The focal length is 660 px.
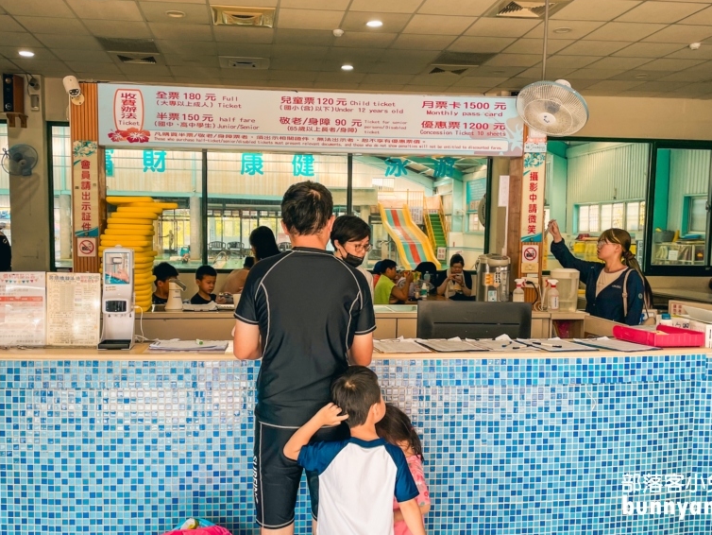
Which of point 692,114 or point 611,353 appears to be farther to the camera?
point 692,114

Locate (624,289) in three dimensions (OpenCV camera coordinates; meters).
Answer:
(1.56, 0.13, 3.88)

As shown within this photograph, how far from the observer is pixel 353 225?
3.31 meters

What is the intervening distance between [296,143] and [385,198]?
16.0 ft

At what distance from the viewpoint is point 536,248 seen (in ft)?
16.1

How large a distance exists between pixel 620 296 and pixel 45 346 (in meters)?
3.10

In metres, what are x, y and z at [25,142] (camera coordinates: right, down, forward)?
(-4.08, -1.54, 7.98)

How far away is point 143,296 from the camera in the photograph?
14.4 ft

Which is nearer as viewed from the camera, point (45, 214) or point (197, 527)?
point (197, 527)

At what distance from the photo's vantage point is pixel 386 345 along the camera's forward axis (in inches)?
112

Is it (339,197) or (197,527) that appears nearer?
(197,527)

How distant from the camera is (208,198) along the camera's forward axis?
891 centimetres

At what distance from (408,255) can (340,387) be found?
7.42 metres

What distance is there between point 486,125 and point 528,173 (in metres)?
0.46

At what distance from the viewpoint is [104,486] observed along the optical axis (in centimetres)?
245

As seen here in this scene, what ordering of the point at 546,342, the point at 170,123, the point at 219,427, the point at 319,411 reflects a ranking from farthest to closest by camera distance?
the point at 170,123 > the point at 546,342 > the point at 219,427 > the point at 319,411

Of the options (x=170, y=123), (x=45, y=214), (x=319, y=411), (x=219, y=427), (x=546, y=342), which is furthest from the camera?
(x=45, y=214)

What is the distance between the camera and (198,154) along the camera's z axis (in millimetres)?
8833

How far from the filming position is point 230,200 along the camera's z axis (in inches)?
353

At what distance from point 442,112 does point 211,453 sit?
300 centimetres

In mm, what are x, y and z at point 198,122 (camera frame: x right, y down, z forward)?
(-1059, -974, 4403)

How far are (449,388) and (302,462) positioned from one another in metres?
0.79

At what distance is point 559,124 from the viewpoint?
3.88 metres
